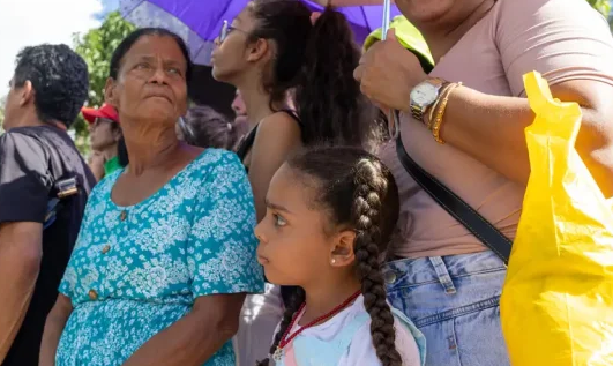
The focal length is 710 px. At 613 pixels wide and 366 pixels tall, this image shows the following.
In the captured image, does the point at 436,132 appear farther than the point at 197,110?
No

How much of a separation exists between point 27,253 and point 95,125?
9.13 feet

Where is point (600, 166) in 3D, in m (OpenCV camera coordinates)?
(0.61, -0.03, 1.52)

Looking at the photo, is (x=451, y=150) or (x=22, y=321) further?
(x=22, y=321)

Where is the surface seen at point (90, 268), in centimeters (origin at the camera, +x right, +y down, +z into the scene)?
(-69, 27, 225)

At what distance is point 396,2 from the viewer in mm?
2146

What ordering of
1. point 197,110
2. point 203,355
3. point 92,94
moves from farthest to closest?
point 92,94
point 197,110
point 203,355

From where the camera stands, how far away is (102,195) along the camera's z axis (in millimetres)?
2501

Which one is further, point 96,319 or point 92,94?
point 92,94

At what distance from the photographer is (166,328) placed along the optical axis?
203cm

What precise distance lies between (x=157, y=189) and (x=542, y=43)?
1.26 meters

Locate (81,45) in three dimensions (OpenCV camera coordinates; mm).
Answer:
(-3597, -2195, 11079)

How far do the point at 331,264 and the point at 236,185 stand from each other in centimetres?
49

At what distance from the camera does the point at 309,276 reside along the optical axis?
1.91m

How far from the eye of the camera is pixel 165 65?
8.41 ft

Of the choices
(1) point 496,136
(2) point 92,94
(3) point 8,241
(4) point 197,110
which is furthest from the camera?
(2) point 92,94

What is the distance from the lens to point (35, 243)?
8.41ft

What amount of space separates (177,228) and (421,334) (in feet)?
2.66

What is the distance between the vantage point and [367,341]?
173 cm

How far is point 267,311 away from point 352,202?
0.96 metres

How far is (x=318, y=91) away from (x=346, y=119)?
0.16m

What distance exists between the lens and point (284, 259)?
189 cm

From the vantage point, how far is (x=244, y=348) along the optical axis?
267cm
